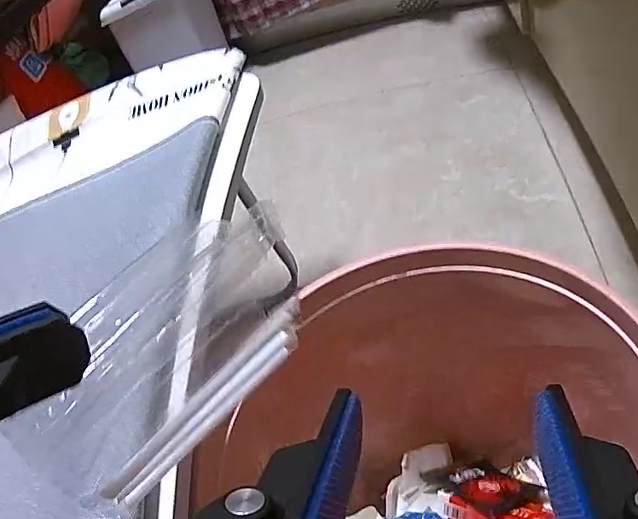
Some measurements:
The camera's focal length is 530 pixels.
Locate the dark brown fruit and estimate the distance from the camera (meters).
I don't see a dark brown fruit.
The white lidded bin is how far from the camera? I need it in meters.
The white lidded bin sits about 0.932 m away.
